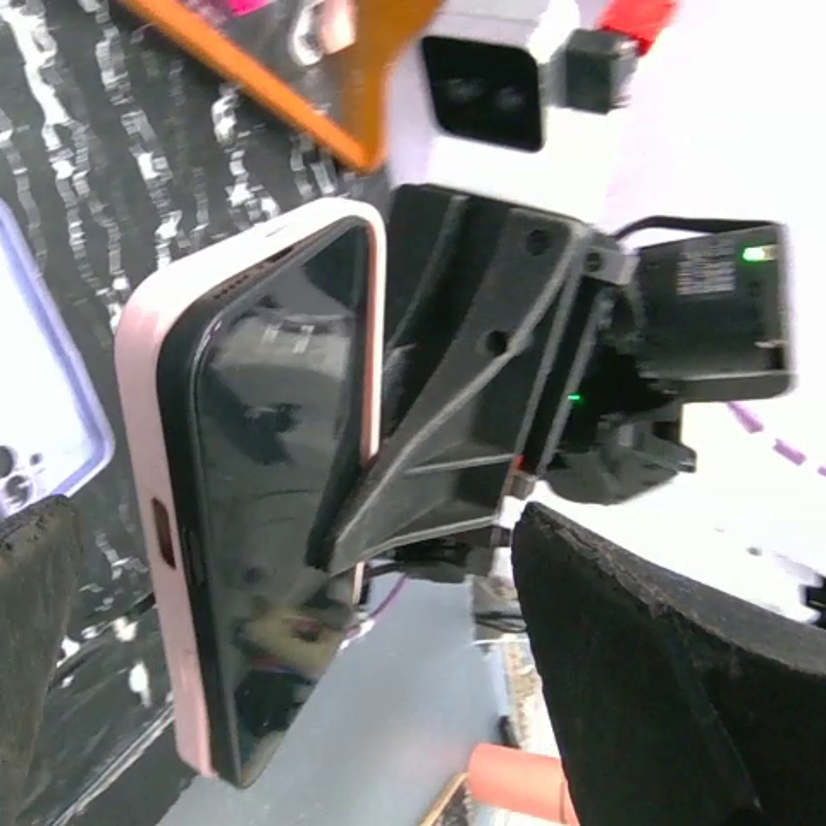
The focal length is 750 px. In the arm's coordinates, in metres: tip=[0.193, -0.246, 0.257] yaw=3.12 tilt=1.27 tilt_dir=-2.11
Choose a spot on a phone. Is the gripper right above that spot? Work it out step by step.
Phone: at (250, 348)
Going straight down, the gripper lands at: (243, 508)
Error right in the image ≈ -0.015 m
Error up in the image ≈ 0.031 m
Image right, in the arm's axes = (cos(yaw), sin(yaw)) = (cos(3.12), sin(3.12)) = (-1.000, 0.022)
Image up, in the arm's axes = (-sin(yaw), cos(yaw)) = (-0.022, -1.000)
Move = error right · image right + error up · image up = -0.015 · (-1.000, 0.022) + 0.031 · (-0.022, -1.000) = (0.014, -0.031) m
Target = tip + move = (0.193, -0.246) + (0.014, -0.031) = (0.207, -0.277) m
Length of the move = √(0.014² + (-0.031)²) = 0.034 m
Lined up (within 0.02 m)? 0.034 ≥ 0.02, so no
